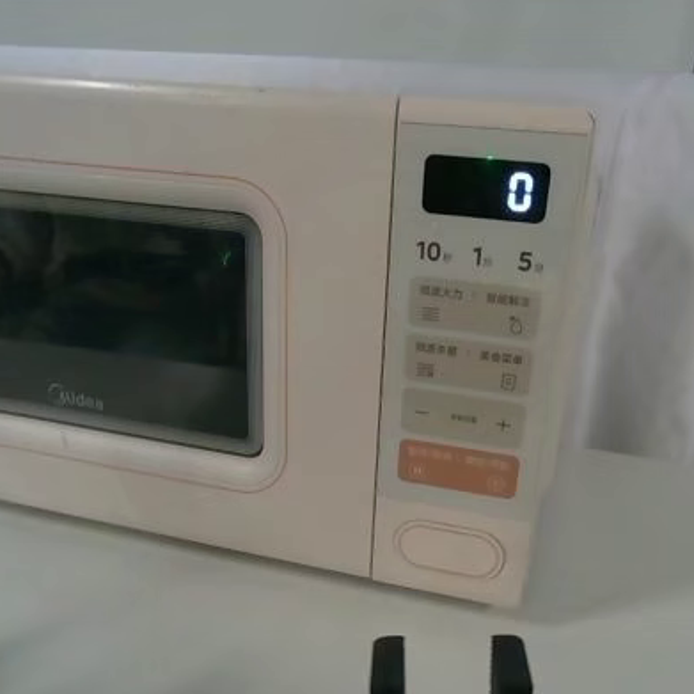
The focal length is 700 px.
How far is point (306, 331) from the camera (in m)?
0.335
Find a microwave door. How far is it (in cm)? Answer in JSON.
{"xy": [61, 332], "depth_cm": 37.3}
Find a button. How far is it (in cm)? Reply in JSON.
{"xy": [451, 542], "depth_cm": 35.6}
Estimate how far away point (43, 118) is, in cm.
32.1
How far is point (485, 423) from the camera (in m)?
0.329
